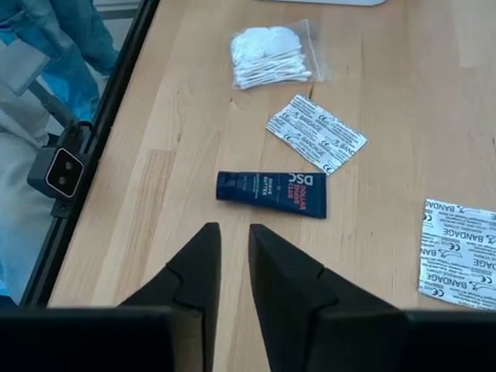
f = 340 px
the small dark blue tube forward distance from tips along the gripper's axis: 19.8 centimetres.
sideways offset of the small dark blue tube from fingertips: Right 6.7 centimetres.
